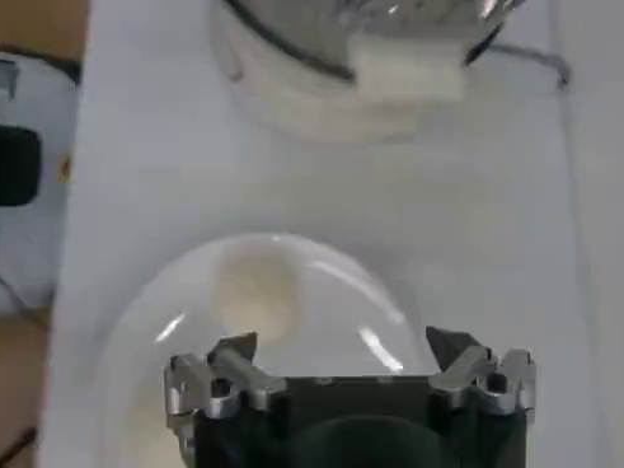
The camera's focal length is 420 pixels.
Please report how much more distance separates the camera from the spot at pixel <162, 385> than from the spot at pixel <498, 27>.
about 7.4 centimeters
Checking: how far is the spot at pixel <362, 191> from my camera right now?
about 47.1 centimeters
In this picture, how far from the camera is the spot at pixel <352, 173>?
about 47.3 centimeters
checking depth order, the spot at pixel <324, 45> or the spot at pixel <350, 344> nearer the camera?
the spot at pixel <324, 45>
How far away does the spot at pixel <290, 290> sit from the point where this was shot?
about 42.8 centimeters
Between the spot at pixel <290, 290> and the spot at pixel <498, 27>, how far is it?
about 29.7 centimeters
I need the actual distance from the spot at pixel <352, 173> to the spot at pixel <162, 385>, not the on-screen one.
about 29.5 centimeters
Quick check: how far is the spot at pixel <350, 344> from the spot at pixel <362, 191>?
about 16.8 centimeters
